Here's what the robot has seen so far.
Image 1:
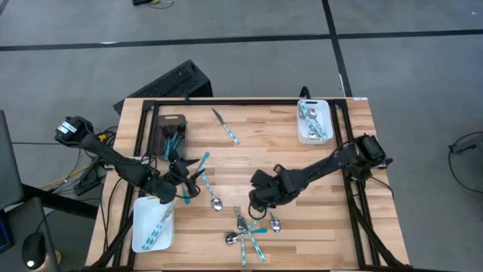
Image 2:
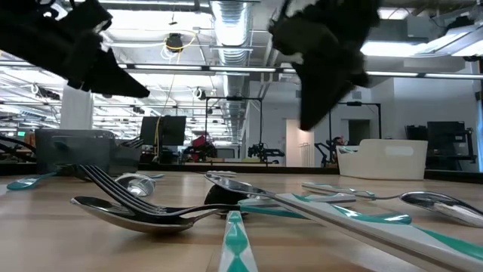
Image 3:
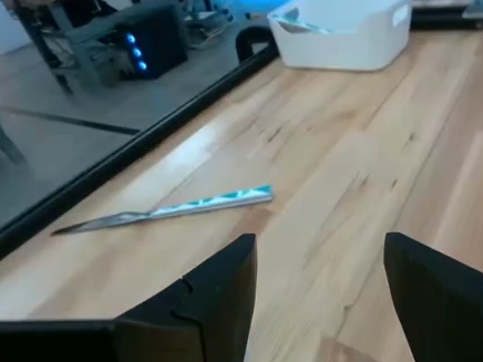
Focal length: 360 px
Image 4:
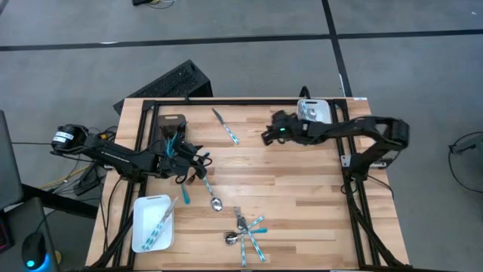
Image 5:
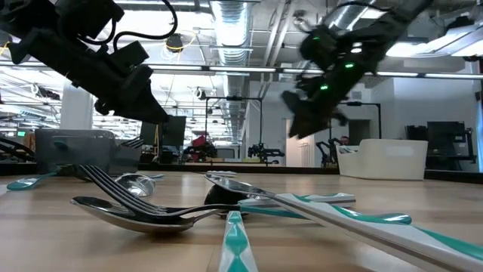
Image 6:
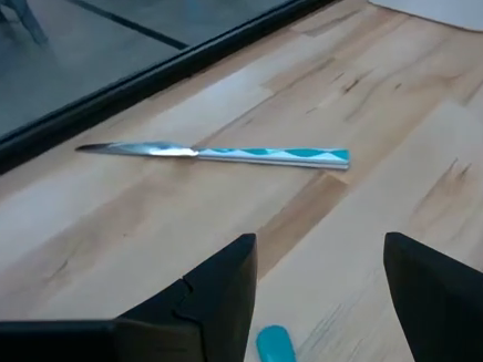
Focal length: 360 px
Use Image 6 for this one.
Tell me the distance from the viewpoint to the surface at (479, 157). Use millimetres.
262 mm
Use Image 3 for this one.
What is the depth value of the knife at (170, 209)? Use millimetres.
366 mm
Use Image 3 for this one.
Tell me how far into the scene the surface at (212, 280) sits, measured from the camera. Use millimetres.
75 mm
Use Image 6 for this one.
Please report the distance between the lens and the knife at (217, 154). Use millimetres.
300 mm
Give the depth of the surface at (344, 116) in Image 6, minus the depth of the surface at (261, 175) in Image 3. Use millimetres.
-61 mm
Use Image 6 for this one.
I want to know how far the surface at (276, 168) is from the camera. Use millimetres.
284 mm
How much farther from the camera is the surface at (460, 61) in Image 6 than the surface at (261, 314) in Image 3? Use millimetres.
110 mm
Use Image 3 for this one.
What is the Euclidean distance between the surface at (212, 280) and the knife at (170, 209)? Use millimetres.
298 mm
